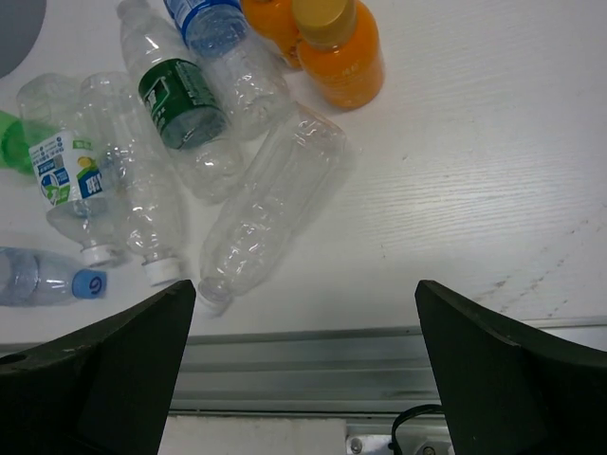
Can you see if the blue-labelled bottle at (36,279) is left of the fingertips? yes
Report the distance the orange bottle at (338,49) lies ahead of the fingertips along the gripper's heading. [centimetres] Only counting the approach direction, the orange bottle at (338,49) is forward of the fingertip plane by 17.9 cm.
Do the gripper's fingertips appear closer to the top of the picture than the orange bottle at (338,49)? No.
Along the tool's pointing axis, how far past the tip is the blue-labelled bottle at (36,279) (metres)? To be level with the blue-labelled bottle at (36,279), the gripper must still advance 0.143 m.
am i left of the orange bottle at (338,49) yes
